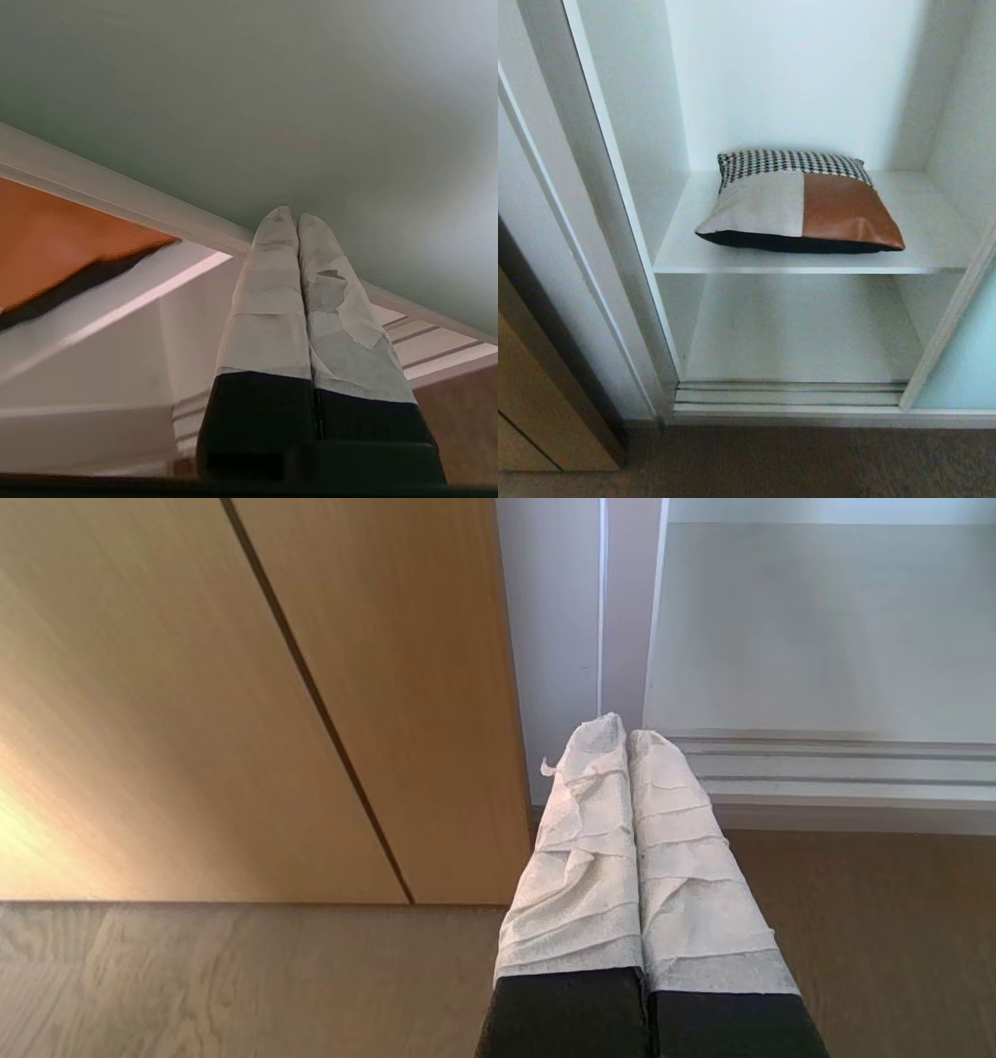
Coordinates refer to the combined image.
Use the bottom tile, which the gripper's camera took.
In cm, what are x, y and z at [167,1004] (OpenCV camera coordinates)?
(-40.1, 27.6, 86.1)

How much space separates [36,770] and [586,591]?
1.833ft

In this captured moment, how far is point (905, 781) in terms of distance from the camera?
0.838 metres

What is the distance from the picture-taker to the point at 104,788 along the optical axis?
707 millimetres

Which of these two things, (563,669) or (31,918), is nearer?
(563,669)

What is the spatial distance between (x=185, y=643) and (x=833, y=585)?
96.3cm

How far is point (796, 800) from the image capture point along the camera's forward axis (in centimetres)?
85.3

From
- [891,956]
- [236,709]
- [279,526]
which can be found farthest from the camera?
[891,956]

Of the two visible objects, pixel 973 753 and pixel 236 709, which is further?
pixel 973 753

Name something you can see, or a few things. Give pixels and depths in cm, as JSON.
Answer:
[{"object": "door tracks", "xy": [930, 763], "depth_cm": 84.7}]

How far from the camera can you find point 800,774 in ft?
2.822

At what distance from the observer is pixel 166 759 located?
2.163 ft

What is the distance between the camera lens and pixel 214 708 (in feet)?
1.954

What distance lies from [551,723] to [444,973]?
0.335 meters

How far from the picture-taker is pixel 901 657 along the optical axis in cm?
95.5

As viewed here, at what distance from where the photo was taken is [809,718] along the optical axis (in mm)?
910

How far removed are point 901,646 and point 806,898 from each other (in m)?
0.434

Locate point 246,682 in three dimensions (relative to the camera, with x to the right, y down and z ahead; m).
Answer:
(-0.202, -0.078, 0.566)
